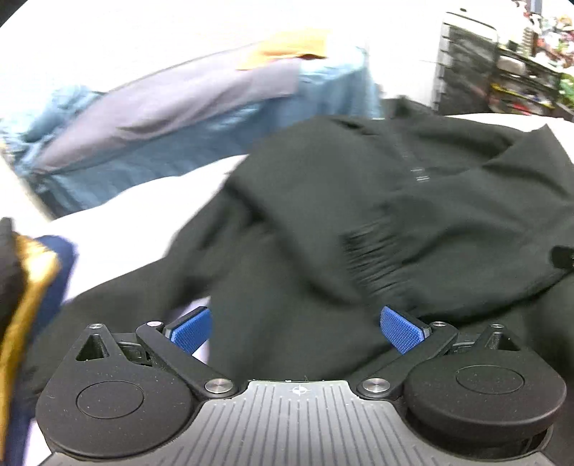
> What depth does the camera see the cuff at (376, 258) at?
21.6 centimetres
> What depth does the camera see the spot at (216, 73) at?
70.1 centimetres
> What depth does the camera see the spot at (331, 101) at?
64.7 centimetres
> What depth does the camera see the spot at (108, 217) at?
38.4 centimetres
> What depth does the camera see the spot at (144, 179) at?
86.9 centimetres
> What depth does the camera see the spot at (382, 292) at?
20.3 centimetres
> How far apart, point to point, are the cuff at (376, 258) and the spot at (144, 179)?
95.2 centimetres
